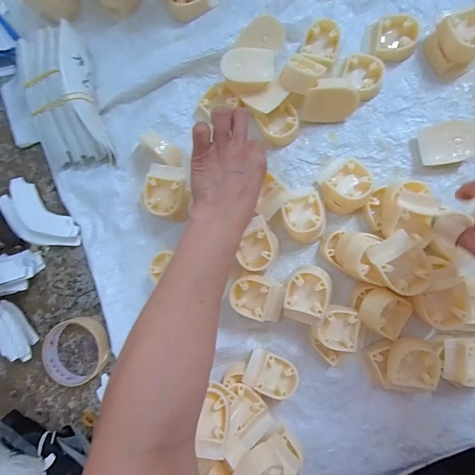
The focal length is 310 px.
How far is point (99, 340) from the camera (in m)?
0.410
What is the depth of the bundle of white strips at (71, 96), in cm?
41.6
